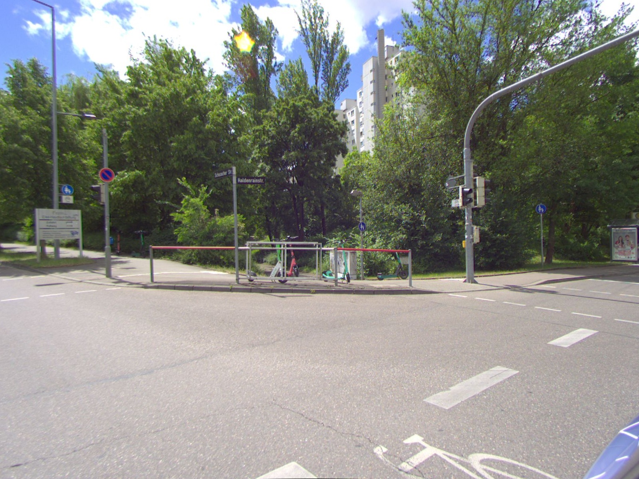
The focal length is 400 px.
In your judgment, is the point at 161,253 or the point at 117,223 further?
the point at 117,223

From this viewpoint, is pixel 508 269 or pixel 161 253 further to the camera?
pixel 161 253

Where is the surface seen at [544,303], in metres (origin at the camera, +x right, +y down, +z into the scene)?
(4.83, 1.33, 8.61)

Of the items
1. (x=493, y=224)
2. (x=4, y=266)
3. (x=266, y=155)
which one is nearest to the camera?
(x=4, y=266)

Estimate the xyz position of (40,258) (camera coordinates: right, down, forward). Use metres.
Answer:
(-12.10, 0.79, 17.06)

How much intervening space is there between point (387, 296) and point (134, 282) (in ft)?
22.5

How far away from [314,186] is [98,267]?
1903 cm

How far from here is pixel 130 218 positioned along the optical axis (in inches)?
888

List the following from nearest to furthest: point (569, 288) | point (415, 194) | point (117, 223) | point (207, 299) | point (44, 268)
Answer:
point (207, 299) < point (569, 288) < point (44, 268) < point (415, 194) < point (117, 223)

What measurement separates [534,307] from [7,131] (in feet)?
60.2

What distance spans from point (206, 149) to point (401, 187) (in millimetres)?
10831

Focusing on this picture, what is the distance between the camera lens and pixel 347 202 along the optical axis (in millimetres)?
42975

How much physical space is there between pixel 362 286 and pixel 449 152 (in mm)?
12639

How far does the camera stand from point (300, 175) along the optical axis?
31.9m

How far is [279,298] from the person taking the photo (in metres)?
8.77

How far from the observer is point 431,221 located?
772 inches

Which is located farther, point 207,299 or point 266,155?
point 266,155

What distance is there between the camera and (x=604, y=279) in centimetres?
1389

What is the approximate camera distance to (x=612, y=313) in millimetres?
7548

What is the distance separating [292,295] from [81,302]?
14.3ft

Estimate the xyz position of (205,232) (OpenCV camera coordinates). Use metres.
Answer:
(-5.20, -0.32, 17.93)

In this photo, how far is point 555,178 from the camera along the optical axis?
784 inches

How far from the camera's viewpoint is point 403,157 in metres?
21.1
